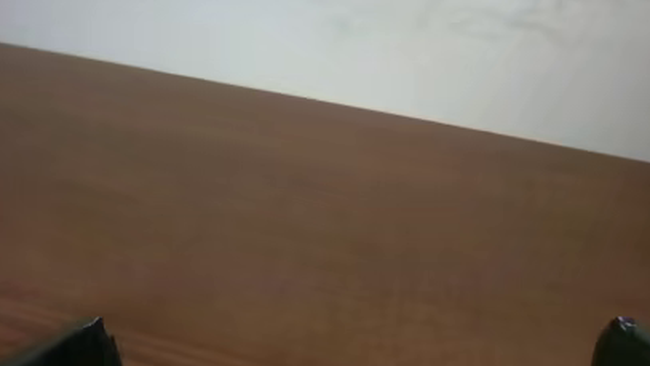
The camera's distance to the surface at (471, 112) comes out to 61 cm.
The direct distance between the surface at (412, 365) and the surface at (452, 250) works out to 12 cm.
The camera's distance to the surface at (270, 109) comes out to 59 cm.
